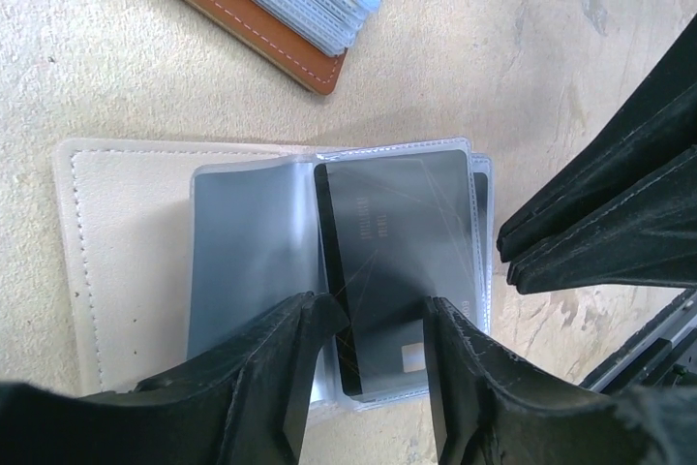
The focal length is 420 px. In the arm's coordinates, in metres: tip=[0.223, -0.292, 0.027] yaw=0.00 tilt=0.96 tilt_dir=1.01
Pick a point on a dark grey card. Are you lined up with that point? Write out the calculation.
Dark grey card: pixel (402, 242)
Where the gripper would land, going straight down: (369, 303)
Error right in the image ≈ 0.010 m
Error up in the image ≈ 0.021 m
Image right, in the arm's axes = (cos(yaw), sin(yaw)) = (cos(0.00), sin(0.00)) = (1.000, 0.000)
Image up, in the arm's axes = (-sin(yaw), cos(yaw)) = (0.000, 1.000)
Move = error right · image right + error up · image up = 0.010 · (1.000, 0.000) + 0.021 · (0.000, 1.000) = (0.010, 0.021) m
Target = tip + move = (0.223, -0.292) + (0.010, 0.021) = (0.233, -0.271) m
Length of the move = √(0.010² + 0.021²) = 0.023 m
Lined up (within 0.02 m)? 0.023 ≥ 0.02, so no
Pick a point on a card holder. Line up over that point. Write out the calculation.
Card holder: pixel (121, 252)
Where the gripper would land, going straight down: (369, 303)
Error right in the image ≈ -0.073 m
Error up in the image ≈ 0.021 m
Image right, in the arm's axes = (cos(yaw), sin(yaw)) = (cos(0.00), sin(0.00)) = (1.000, 0.000)
Image up, in the arm's axes = (-sin(yaw), cos(yaw)) = (0.000, 1.000)
Move = error right · image right + error up · image up = -0.073 · (1.000, 0.000) + 0.021 · (0.000, 1.000) = (-0.073, 0.021) m
Target = tip + move = (0.223, -0.292) + (-0.073, 0.021) = (0.150, -0.271) m
Length of the move = √((-0.073)² + 0.021²) = 0.076 m
Lined up already (within 0.02 m)? 0.076 ≥ 0.02, so no
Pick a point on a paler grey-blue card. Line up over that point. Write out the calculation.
Paler grey-blue card: pixel (252, 252)
Where the gripper would land, going straight down: (369, 303)
Error right in the image ≈ -0.038 m
Error up in the image ≈ 0.019 m
Image right, in the arm's axes = (cos(yaw), sin(yaw)) = (cos(0.00), sin(0.00)) = (1.000, 0.000)
Image up, in the arm's axes = (-sin(yaw), cos(yaw)) = (0.000, 1.000)
Move = error right · image right + error up · image up = -0.038 · (1.000, 0.000) + 0.019 · (0.000, 1.000) = (-0.038, 0.019) m
Target = tip + move = (0.223, -0.292) + (-0.038, 0.019) = (0.185, -0.273) m
Length of the move = √((-0.038)² + 0.019²) = 0.042 m
Lined up already (within 0.02 m)? 0.042 ≥ 0.02, so no
